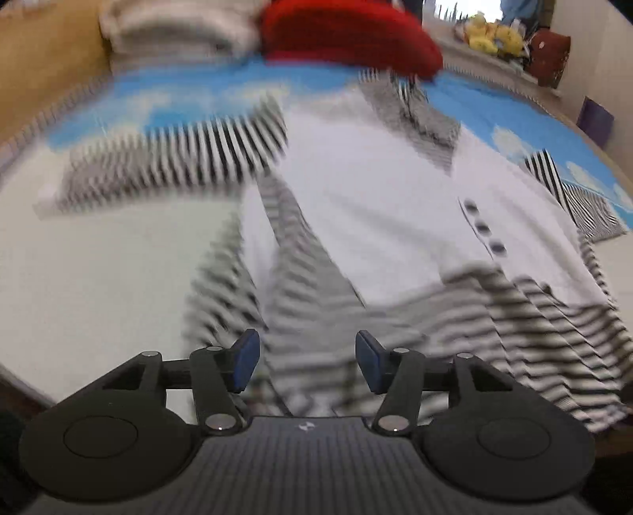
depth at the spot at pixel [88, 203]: 32.4 cm
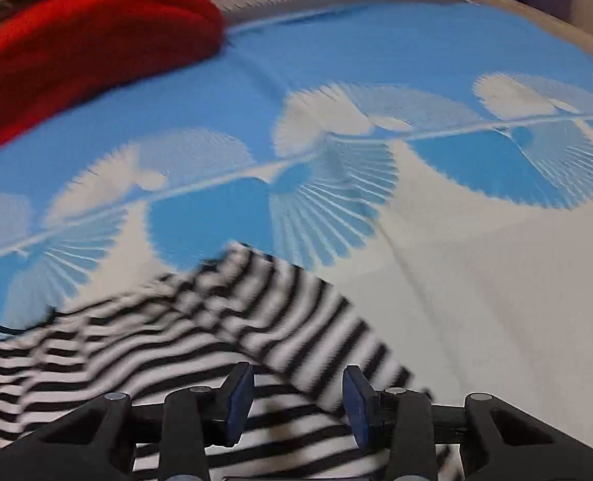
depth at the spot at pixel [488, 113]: 45.9 cm
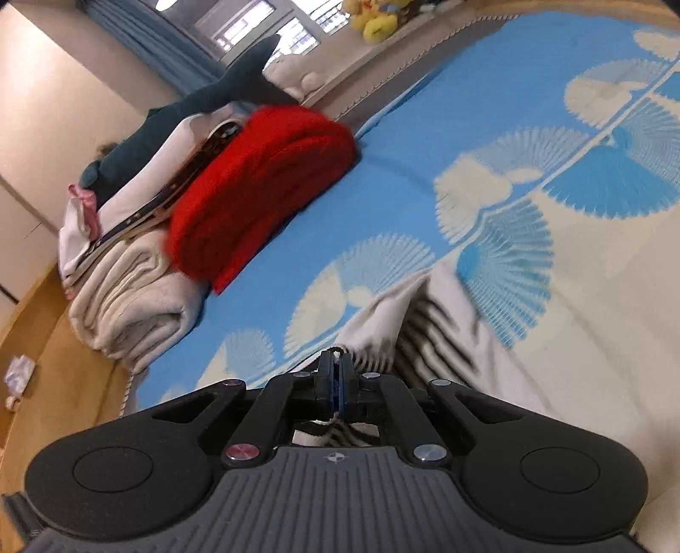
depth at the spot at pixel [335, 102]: 110.5 cm
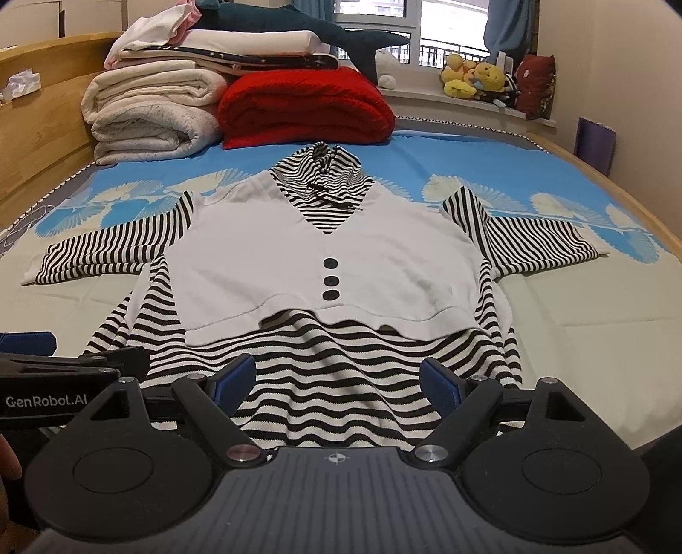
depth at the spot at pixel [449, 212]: 57.4 cm
